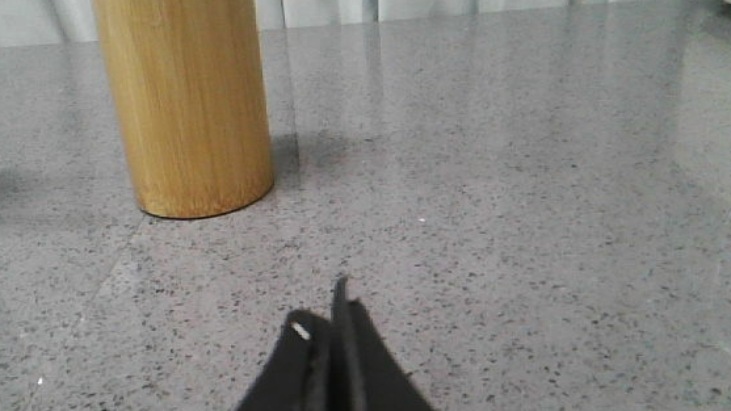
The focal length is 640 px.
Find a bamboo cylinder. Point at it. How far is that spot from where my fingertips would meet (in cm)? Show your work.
Where the fingertips would meet: pixel (332, 356), depth: about 11.7 cm
Bamboo cylinder: pixel (176, 11), depth: about 29.8 cm
Forward = object depth - fingertip depth = 29.8 - 11.7 = 18.1 cm
Right of the fingertips: about -6.7 cm
Down from the fingertips: about -10.9 cm
Straight-line distance = sqrt(forward^2 + right^2 + down^2) = sqrt(18.1^2 + (-6.7)^2 + (-10.9)^2) = 22.2 cm
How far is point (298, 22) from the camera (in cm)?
75.4
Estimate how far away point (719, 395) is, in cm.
20.5
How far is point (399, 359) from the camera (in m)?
0.233
